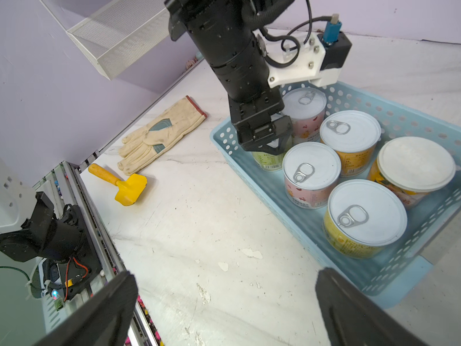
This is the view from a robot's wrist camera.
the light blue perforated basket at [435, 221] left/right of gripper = Right
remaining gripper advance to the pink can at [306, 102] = 28.6 cm
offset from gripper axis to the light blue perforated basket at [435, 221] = Right 22.7 cm, then down 5.3 cm
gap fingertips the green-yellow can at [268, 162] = 25.9 cm
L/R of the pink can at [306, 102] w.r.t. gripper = Right
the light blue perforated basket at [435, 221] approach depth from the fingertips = 10.2 cm
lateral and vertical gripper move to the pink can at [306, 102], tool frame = Right 13.8 cm, then up 3.5 cm
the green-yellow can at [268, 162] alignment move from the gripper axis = Right 7.4 cm, then down 5.2 cm
